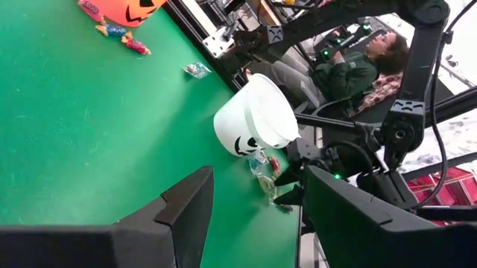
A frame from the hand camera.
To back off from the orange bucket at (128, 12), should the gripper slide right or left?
right
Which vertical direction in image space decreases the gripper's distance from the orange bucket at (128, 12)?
up
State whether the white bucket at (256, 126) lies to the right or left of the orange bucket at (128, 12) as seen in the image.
right
